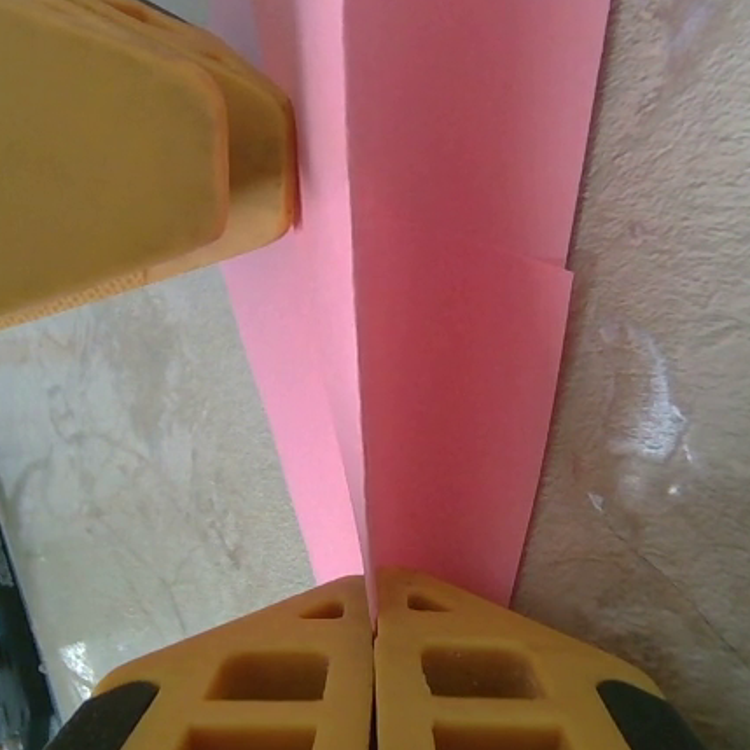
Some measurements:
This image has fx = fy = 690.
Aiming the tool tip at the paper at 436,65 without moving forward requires 1 cm right and 7 cm up.
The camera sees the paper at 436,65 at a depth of 8 cm.
